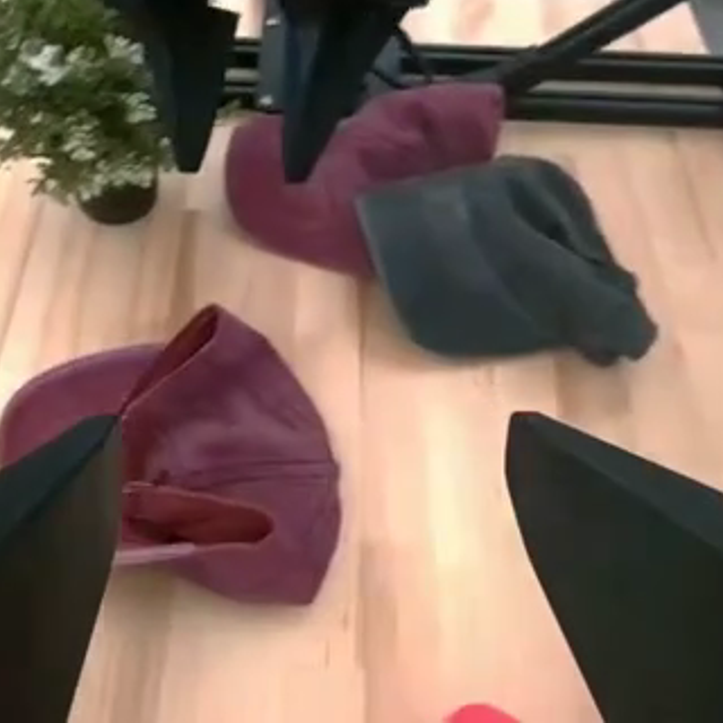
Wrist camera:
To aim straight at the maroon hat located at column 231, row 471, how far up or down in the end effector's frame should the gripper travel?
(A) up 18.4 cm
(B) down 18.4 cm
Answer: B
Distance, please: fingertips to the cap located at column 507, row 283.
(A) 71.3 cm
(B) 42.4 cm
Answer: B
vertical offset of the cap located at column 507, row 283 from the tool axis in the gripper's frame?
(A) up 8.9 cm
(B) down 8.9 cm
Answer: B
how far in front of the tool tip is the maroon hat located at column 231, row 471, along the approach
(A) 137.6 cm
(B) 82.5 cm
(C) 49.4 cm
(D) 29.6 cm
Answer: D
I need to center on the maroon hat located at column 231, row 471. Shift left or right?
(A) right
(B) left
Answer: B
